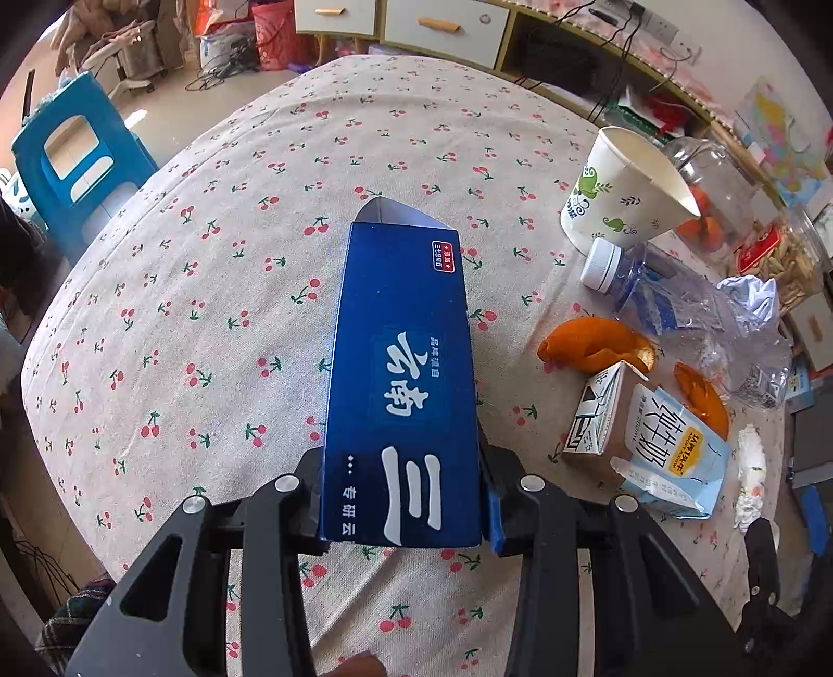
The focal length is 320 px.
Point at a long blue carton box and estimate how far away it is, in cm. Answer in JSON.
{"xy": [401, 375], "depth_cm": 8.5}
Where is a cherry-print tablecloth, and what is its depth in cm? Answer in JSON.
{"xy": [209, 292], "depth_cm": 15.7}
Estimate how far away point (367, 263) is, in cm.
9.6
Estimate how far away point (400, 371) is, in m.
0.085
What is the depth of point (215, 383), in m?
0.139
